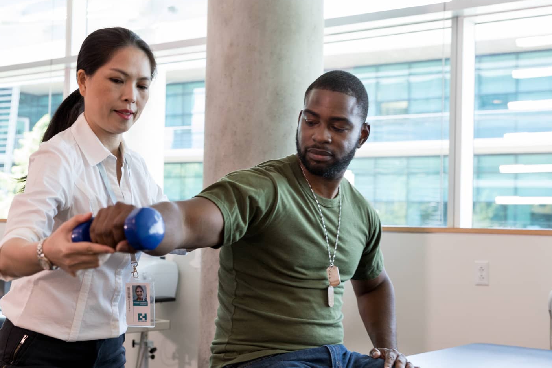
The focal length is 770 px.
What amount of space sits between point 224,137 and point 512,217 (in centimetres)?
147

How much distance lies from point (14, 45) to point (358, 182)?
3.30m

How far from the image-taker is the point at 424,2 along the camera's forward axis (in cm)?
406

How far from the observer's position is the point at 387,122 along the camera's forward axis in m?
4.18

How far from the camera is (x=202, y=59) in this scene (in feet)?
16.6

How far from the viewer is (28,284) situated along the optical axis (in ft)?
5.09

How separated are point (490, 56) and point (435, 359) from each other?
1.91 meters

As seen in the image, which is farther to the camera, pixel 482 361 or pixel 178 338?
pixel 178 338

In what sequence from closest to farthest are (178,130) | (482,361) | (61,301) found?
1. (61,301)
2. (482,361)
3. (178,130)

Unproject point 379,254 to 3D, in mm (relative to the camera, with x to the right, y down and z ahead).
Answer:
(273, 187, 2037)

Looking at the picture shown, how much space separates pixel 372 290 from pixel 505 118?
2.07 m

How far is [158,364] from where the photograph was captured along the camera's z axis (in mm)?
4523

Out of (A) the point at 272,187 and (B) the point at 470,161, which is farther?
(B) the point at 470,161

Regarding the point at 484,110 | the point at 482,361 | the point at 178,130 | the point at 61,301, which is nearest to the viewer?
the point at 61,301

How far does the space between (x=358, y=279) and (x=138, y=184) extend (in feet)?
2.16

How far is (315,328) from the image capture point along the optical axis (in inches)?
65.8

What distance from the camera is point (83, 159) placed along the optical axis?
1605mm

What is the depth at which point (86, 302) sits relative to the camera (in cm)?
155

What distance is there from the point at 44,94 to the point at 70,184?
15.1ft

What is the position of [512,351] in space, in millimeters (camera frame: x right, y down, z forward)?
(856, 607, 2801)

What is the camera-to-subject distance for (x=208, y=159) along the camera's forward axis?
3.55 metres

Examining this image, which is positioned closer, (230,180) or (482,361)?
(230,180)

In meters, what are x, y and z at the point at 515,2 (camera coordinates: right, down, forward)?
(1.16, -0.88, 3.74)
